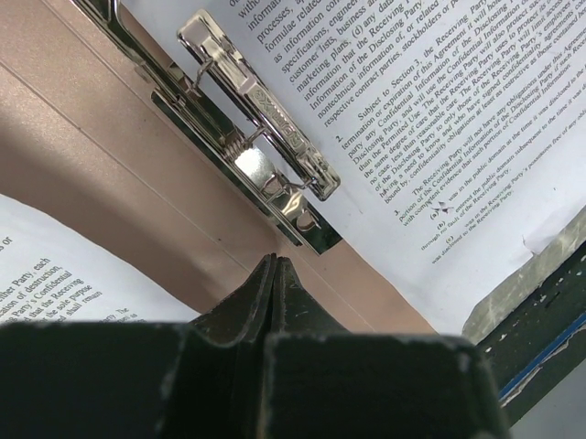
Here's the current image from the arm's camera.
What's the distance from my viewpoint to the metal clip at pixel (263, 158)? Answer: I'd say 13.6 cm.
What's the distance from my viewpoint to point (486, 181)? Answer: I'd say 18.0 cm.
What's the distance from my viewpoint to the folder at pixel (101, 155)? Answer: I'd say 12.0 cm.
